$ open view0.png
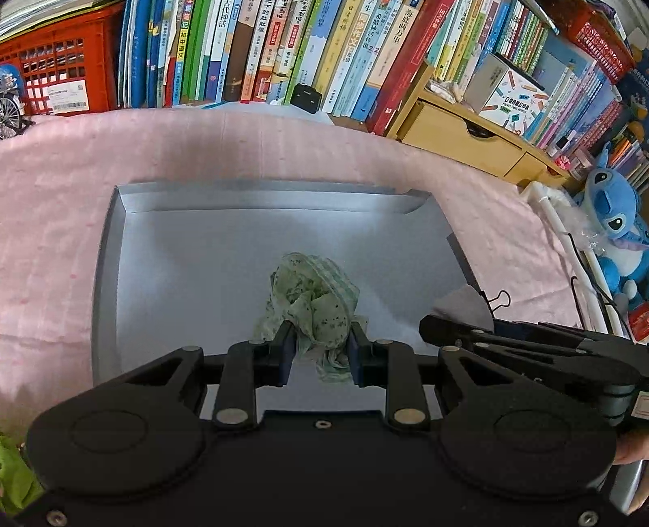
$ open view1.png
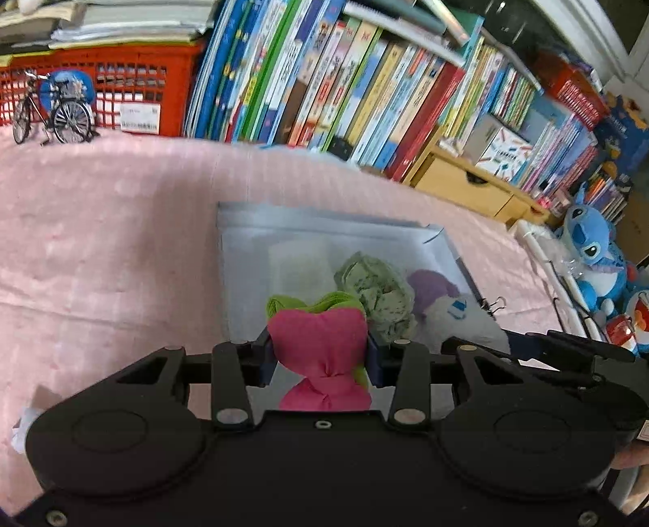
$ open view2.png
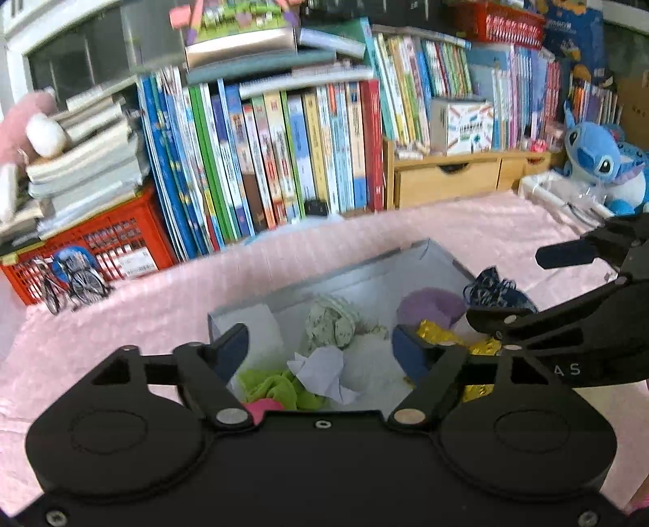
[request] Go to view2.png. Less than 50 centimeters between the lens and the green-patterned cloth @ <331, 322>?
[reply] yes
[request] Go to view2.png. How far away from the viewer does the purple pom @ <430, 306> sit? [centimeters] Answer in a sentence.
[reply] The camera is 29.1 centimeters from the purple pom @ <430, 306>.
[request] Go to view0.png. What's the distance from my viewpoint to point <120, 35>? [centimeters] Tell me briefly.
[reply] Somewhere near 20.3 centimeters.
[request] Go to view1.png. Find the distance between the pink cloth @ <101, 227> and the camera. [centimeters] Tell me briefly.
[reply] Roughly 23.1 centimeters from the viewpoint.
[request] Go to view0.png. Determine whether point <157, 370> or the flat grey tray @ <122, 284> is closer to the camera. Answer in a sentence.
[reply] Point <157, 370> sits closer.
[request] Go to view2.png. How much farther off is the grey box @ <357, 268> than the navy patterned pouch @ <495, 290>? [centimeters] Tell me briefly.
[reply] Roughly 11.5 centimeters.
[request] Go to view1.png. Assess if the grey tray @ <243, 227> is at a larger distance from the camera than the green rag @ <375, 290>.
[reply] yes
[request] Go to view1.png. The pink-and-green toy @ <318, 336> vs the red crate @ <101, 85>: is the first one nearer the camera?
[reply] yes
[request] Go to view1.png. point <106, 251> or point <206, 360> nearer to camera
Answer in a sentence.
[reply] Point <206, 360> is nearer.
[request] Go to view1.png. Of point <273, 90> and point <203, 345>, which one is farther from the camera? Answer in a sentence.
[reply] Point <273, 90> is further away.
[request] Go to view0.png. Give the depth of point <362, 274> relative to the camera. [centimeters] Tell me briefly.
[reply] Approximately 25.2 centimeters.
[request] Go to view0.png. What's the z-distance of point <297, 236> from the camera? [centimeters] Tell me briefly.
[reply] Depth: 24.9 centimeters.
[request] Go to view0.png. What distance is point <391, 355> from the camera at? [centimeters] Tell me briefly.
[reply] About 9.0 centimeters from the camera.
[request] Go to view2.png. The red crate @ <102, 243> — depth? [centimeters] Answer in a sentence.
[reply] That's 37.5 centimeters.
